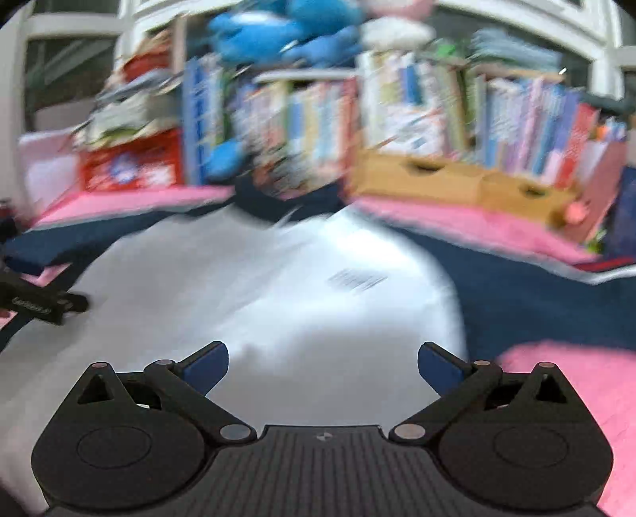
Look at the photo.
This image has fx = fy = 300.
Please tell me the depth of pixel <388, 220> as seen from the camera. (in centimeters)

36.3 centimeters.

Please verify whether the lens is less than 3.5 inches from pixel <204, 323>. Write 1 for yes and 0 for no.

0

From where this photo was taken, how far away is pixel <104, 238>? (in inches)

11.5 inches.

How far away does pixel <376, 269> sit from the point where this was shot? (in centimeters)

26.9 centimeters.

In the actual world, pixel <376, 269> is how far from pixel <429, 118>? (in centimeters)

36.8 centimeters.

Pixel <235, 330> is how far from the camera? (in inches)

7.1 inches.

